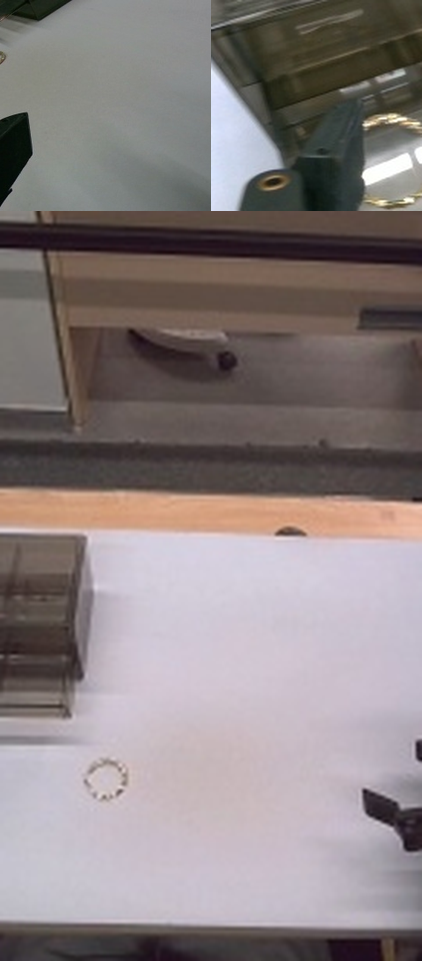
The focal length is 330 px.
Q: Which one is more distant from the lens: the spot at pixel (271, 72) or the spot at pixel (227, 196)?
A: The spot at pixel (227, 196).
Q: Is the spot at pixel (414, 208) less than 4 inches from the camera? Answer yes or no.
A: No.
Q: How far into the scene is the spot at pixel (402, 20), counting from the camera (inches)? Roughly is fine. Write numbers in words.
A: Five inches.
Q: What's the depth to the spot at pixel (334, 0) (inches)? Roughly is fine. Write numbers in words.
A: Four inches.
